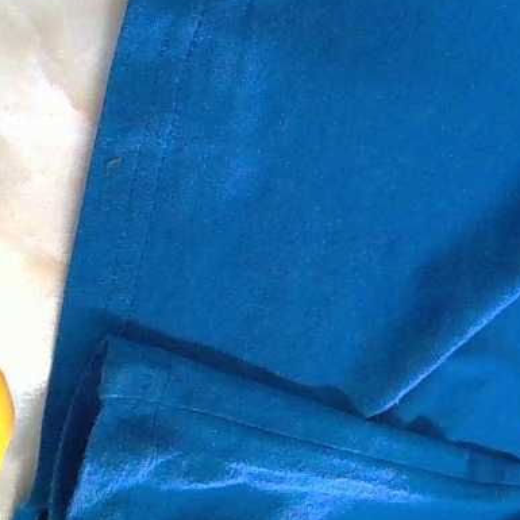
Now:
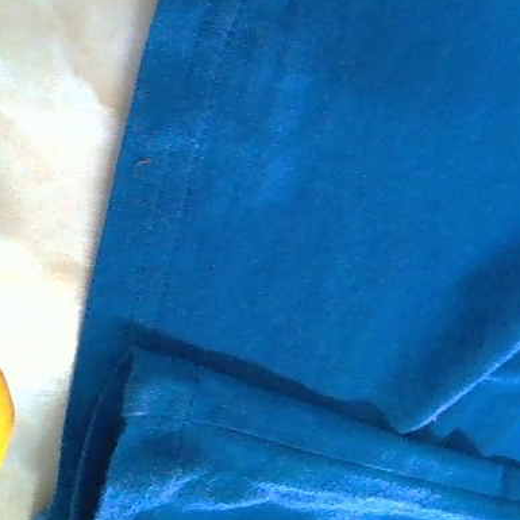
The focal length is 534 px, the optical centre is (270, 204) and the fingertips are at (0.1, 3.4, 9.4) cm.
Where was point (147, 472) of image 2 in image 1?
[124, 451]
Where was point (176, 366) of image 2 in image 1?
[149, 353]
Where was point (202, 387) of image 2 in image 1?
[174, 372]
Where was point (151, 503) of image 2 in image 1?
[128, 481]
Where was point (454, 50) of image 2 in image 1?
[403, 55]
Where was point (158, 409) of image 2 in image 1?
[133, 392]
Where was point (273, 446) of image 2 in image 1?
[244, 428]
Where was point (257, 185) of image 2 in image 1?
[221, 182]
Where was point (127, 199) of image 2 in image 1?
[100, 196]
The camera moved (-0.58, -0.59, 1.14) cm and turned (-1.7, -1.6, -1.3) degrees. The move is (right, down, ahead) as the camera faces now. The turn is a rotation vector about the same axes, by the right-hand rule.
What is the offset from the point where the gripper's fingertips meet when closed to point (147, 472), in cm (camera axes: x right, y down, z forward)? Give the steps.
Same point in image 1: (124, 451)
Lens distortion: small
Corrected for the turn = (124, 451) rotated by (1.7, 1.6, 1.3) degrees = (136, 427)
Parallax in y = 427 − 472 = -45 px
Pixels from centre = 427 − 204 = 223 px
Depth = (focal length × move down − pixels from centre × move ahead) ÷ parallax = (534 × (-0.59) − 223 × 1.14) ÷ (-45) = (-315.06 − 254.22) ÷ (-45) = -569.28 ÷ (-45) = 12.7 cm
Right of the camera = (x − centre x) × depth ÷ focal length = (147 − 270) × 12.7 ÷ 534 = -2.9 cm
Down from the camera = (y − centre y) × depth ÷ focal length = (472 − 204) × 12.7 ÷ 534 = 6.4 cm
From the fingertips = (right, down, depth) − fingertips = (-2.9, 6.4, 12.7) − (0.1, 3.4, 9.4) = (-3.0, 3.0, 3.3) cm
Between the fingers? no
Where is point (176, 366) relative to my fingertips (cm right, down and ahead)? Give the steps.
Same point in image 1: (149, 353)
Lens distortion: small
Corrected for the turn = (149, 353) rotated by (1.7, 1.6, 1.3) degrees = (162, 333)
Parallax in y = 333 − 366 = -33 px
Pixels from centre = 333 − 204 = 129 px
Depth = (focal length × move down − pixels from centre × move ahead) ÷ parallax = (534 × (-0.59) − 129 × 1.14) ÷ (-33) = (-315.06 − 147.06) ÷ (-33) = -462.12 ÷ (-33) = 14.0 cm
Right of the camera = (x − centre x) × depth ÷ focal length = (176 − 270) × 14.0 ÷ 534 = -2.5 cm
Down from the camera = (y − centre y) × depth ÷ focal length = (366 − 204) × 14.0 ÷ 534 = 4.2 cm
From the fingertips = (right, down, depth) − fingertips = (-2.5, 4.2, 14.0) − (0.1, 3.4, 9.4) = (-2.6, 0.8, 4.6) cm
Between the fingers? no
